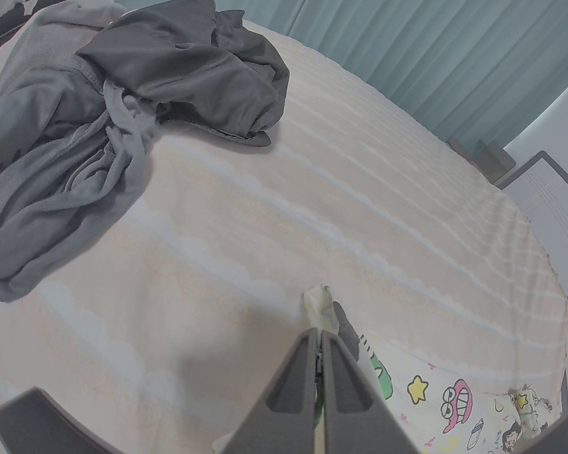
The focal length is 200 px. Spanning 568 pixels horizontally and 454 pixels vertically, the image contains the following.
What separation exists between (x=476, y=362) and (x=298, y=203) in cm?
29.1

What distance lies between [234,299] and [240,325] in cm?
1.7

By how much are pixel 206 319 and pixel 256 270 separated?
46mm

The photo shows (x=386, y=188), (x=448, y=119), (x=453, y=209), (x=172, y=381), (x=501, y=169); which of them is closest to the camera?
(x=172, y=381)

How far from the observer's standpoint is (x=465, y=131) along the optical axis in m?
1.019

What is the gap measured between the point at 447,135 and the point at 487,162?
35.5cm

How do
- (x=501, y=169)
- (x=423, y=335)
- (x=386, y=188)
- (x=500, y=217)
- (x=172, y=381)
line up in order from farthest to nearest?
1. (x=501, y=169)
2. (x=500, y=217)
3. (x=386, y=188)
4. (x=423, y=335)
5. (x=172, y=381)

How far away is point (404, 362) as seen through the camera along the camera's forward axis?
0.126 metres

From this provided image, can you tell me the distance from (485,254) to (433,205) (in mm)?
190

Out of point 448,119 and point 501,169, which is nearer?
point 501,169

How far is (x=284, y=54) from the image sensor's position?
0.517 metres

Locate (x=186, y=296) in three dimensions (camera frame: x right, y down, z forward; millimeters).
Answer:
(-60, 41, 116)

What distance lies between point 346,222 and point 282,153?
0.351ft

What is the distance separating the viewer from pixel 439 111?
1.015 m

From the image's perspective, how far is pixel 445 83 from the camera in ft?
2.832

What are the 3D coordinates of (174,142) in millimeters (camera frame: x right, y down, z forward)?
(-107, -80, 180)

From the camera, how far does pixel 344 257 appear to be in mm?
174

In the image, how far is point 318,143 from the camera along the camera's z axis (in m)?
0.271

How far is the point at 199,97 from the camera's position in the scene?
6.02 inches

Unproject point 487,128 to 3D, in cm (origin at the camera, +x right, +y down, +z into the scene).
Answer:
(141.5, -72.7, 92.0)

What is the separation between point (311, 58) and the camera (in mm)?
644

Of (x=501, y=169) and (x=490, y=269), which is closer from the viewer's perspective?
(x=490, y=269)
